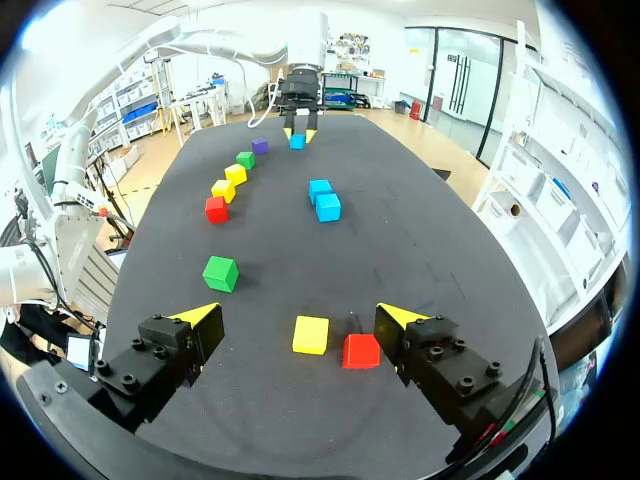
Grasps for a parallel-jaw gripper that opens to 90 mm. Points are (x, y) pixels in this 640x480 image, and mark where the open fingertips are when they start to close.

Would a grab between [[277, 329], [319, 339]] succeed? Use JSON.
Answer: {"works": false, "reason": "finger_hits_object"}

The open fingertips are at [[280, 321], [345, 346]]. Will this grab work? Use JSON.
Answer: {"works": false, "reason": "blocked"}

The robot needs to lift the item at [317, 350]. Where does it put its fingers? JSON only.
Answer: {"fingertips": [[285, 335], [336, 341]]}

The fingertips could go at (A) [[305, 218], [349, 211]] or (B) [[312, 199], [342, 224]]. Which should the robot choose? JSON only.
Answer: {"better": "A", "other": "blocked"}

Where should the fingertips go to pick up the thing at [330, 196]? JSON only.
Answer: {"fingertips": [[310, 213], [343, 210]]}

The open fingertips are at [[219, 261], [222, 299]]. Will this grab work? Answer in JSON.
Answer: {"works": true}

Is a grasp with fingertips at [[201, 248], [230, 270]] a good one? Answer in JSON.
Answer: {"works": false, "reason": "finger_hits_object"}

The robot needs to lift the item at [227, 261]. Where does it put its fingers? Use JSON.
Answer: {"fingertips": [[200, 285], [248, 274]]}

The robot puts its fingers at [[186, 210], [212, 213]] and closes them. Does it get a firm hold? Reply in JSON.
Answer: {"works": false, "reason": "finger_hits_object"}

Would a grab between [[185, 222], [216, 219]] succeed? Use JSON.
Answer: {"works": false, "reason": "finger_hits_object"}

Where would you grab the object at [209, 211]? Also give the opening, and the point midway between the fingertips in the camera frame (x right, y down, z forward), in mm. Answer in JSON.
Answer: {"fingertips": [[204, 216], [234, 210]], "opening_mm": 53, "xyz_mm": [-141, -31, 320]}

